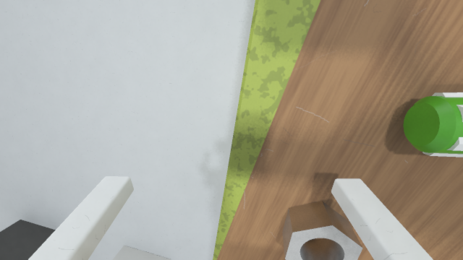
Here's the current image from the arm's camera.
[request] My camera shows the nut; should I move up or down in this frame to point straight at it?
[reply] down
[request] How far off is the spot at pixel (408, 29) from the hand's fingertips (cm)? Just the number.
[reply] 11.1
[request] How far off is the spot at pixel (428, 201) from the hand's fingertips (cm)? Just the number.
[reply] 11.8
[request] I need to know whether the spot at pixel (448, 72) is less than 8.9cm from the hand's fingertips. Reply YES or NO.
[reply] NO
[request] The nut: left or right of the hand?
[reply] right
